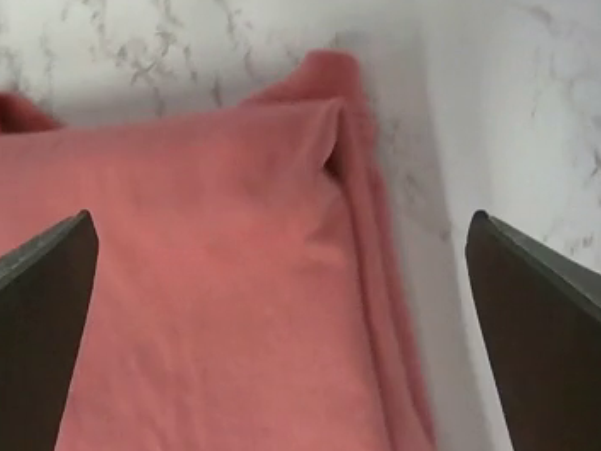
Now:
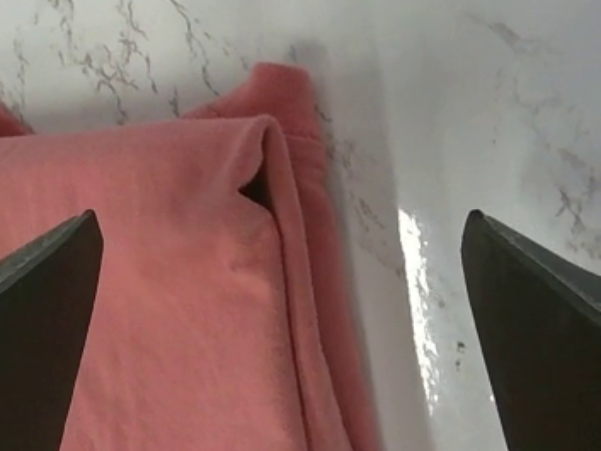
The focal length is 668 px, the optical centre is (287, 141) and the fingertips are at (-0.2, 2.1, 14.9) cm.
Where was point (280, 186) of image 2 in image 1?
[350, 165]
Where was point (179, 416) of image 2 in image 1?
[246, 383]
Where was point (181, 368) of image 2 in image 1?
[246, 337]
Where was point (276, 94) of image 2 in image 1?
[329, 79]
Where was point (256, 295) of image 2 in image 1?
[329, 263]
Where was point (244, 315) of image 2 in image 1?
[316, 283]
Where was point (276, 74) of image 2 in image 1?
[329, 60]
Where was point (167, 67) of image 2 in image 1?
[207, 57]
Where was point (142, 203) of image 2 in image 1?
[212, 184]
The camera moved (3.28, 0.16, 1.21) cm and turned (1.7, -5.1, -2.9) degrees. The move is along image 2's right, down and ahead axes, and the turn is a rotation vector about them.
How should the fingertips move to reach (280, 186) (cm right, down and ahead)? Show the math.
Same point in image 1: (350, 165)
Lens distortion: small
Without the rotation = (350, 165) rotated by (-1.7, 5.1, 2.9) degrees = (409, 190)
Parallax in x = 409 - 280 = 129 px
Pixels from centre = 409 - 287 = 122 px
Depth = (focal length × move right - pixels from centre × move ahead) / parallax = (668 × 3.28 - 122 × 1.21) / 129 = (2191.04 - 147.62) / 129 = 2043.42 / 129 = 15.8 cm
Right of the camera = (x - centre x) × depth / focal length = (280 - 287) × 15.8 / 668 = -0.2 cm
Down from the camera = (y - centre y) × depth / focal length = (186 - 141) × 15.8 / 668 = 1.1 cm
Offset = (right, down, depth) - fingertips = (-0.2, 1.1, 15.8) - (-0.2, 2.1, 14.9) = (0.0, -1.0, 0.9) cm
Between the fingers? maybe
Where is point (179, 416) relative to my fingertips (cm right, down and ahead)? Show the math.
Same point in image 1: (246, 383)
Lens distortion: small
Without the rotation = (246, 383) rotated by (-1.7, 5.1, 2.9) degrees = (293, 404)
Parallax in x = 293 - 179 = 114 px
Pixels from centre = 293 - 287 = 6 px
Depth = (focal length × move right - pixels from centre × move ahead) / parallax = (668 × 3.28 - 6 × 1.21) / 114 = (2191.04 - 7.26) / 114 = 2183.78 / 114 = 19.2 cm
Right of the camera = (x - centre x) × depth / focal length = (179 - 287) × 19.2 / 668 = -3.1 cm
Down from the camera = (y - centre y) × depth / focal length = (416 - 141) × 19.2 / 668 = 7.9 cm
Offset = (right, down, depth) - fingertips = (-3.1, 7.9, 19.2) - (-0.2, 2.1, 14.9) = (-2.9, 5.8, 4.3) cm
Between the fingers? no
